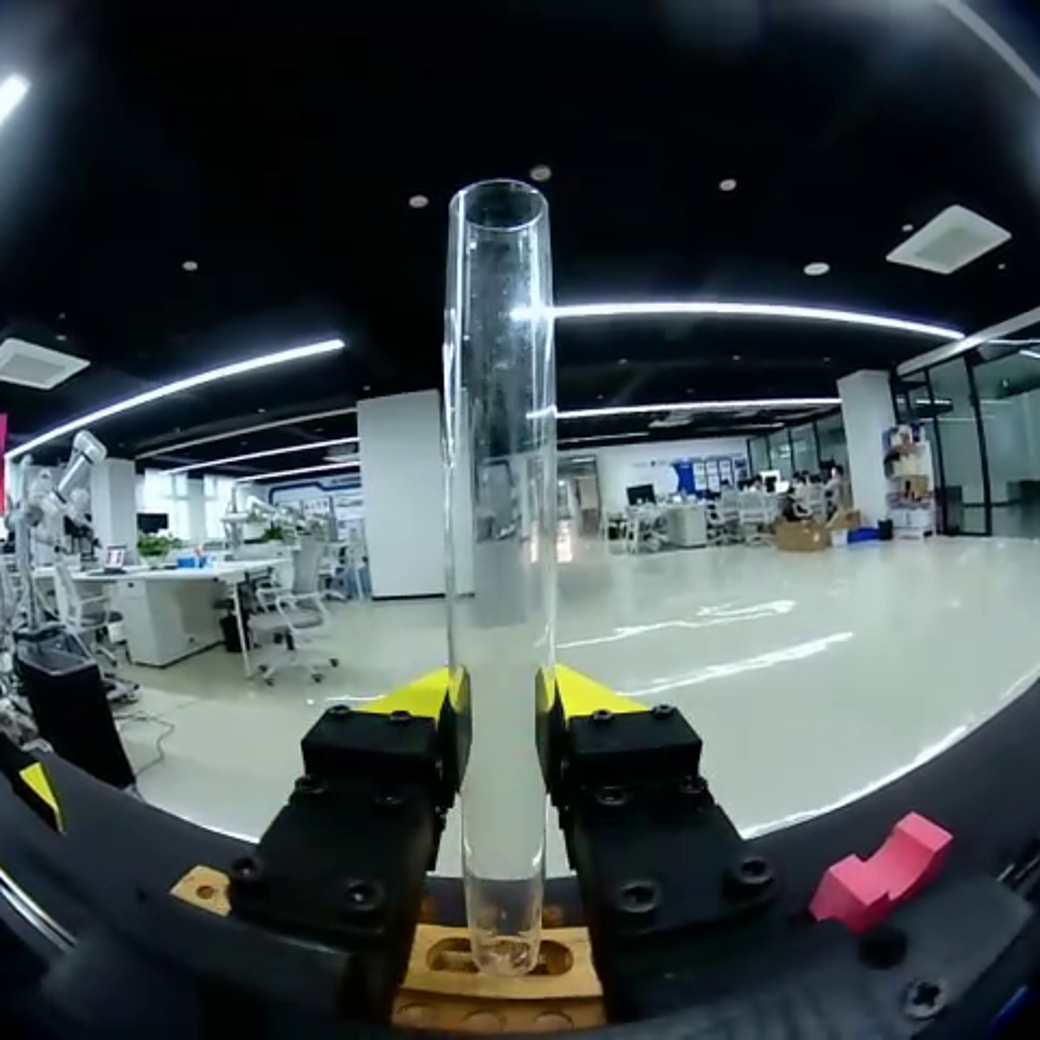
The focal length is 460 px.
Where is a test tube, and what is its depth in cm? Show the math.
Location: (497, 345)
Opposite edges: (447, 577), (555, 577)
Size in pixels = 555 - 447 = 108 px
True size ≈ 2.2 cm
Distance from the camera = focal length * true size / size in pixels = 460 * 2.2 / 108 = 9.4 cm
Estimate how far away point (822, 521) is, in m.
5.367
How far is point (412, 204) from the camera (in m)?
2.464
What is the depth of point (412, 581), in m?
4.989
